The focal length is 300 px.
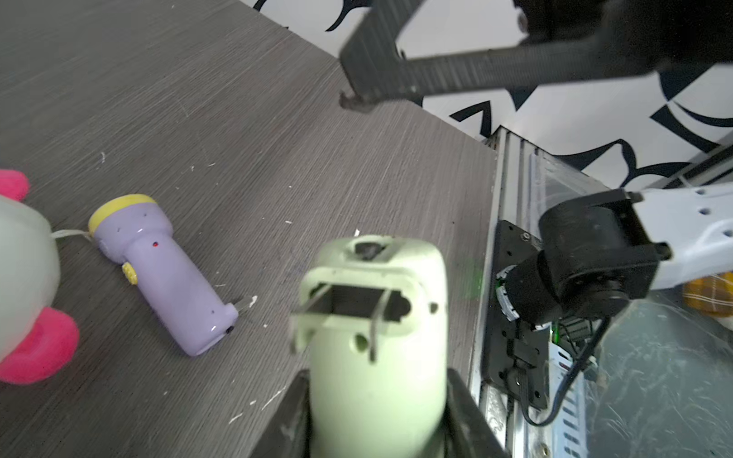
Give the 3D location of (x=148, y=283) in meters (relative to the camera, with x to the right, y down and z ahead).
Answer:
(-0.153, 0.036, 0.218)

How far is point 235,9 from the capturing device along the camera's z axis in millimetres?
464

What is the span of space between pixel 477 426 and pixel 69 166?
36.1cm

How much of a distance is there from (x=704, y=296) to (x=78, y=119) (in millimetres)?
813

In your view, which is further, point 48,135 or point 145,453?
point 48,135

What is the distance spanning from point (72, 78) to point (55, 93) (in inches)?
0.99

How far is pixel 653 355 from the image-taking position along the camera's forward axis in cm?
38.5

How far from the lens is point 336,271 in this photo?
2.56 inches

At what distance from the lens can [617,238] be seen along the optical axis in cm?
22.9

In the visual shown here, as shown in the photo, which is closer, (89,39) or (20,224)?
(20,224)

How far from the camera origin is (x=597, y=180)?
55.2 centimetres

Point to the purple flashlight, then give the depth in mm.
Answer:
(164, 274), 221 mm

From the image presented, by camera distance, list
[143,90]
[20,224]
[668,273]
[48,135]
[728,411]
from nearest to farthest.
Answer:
[20,224]
[668,273]
[48,135]
[143,90]
[728,411]

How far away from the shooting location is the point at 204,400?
0.724 ft

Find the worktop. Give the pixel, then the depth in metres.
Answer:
(164, 72), 0.357 metres

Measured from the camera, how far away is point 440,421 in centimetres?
7.6

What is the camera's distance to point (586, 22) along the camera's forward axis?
0.068 m

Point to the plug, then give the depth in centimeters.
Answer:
(373,331), 6.2 centimeters

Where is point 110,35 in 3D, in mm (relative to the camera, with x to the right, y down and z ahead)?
(-304, -216, 358)

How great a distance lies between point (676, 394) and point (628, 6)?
1.629ft
